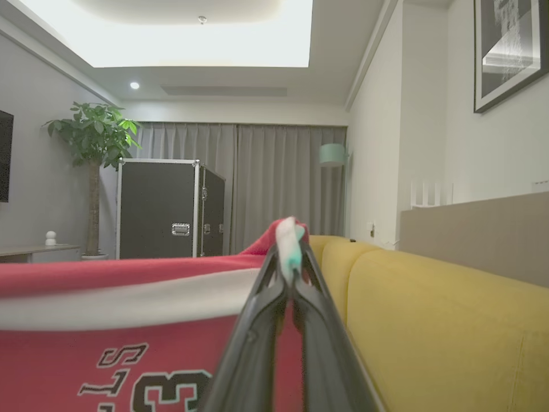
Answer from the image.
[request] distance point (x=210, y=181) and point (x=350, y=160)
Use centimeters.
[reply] 160.9 centimeters
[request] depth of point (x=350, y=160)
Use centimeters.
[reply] 328.3 centimeters
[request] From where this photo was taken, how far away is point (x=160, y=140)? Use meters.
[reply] 3.754 meters
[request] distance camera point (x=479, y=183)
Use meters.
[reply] 1.290 meters
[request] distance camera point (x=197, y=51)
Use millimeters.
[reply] 2713 millimeters
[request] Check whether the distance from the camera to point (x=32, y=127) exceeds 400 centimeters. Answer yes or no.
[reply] no
